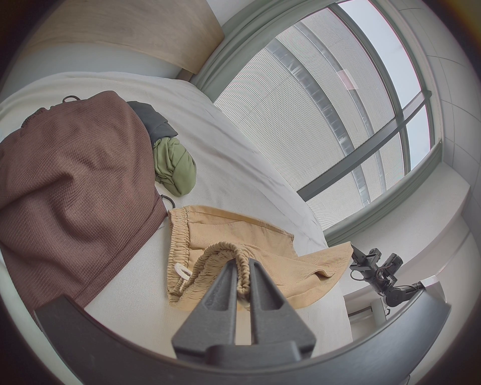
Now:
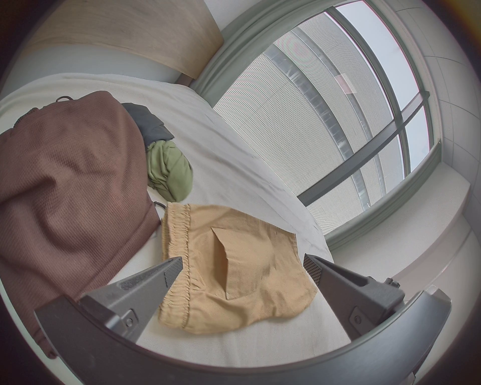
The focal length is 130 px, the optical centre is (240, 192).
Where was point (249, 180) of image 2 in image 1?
[250, 174]
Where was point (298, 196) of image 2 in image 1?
[298, 191]
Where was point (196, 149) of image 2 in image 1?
[198, 144]
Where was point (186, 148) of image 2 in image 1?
[189, 144]
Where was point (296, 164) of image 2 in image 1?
[297, 159]
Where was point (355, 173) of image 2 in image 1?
[356, 169]
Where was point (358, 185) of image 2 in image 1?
[359, 181]
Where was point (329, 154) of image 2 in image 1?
[330, 149]
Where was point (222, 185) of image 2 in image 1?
[223, 179]
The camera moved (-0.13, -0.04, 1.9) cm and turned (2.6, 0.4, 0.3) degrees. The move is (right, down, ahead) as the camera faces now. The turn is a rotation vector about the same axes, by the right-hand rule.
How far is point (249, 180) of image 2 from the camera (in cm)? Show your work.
Match in image 1: (250, 174)
Lens distortion: small
Corrected for the turn = (250, 174) rotated by (-2.6, -0.4, -0.3) degrees = (249, 180)
Shift in x = 249 - 249 = 0 px, too small to triangulate
Estimated depth ≈ 54.0 cm
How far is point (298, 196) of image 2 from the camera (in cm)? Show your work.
Match in image 1: (298, 191)
Lens distortion: small
Corrected for the turn = (298, 191) rotated by (-2.6, -0.4, -0.3) degrees = (297, 197)
Shift in x = 297 - 298 = -1 px, too small to triangulate
Estimated depth ≈ 145.5 cm
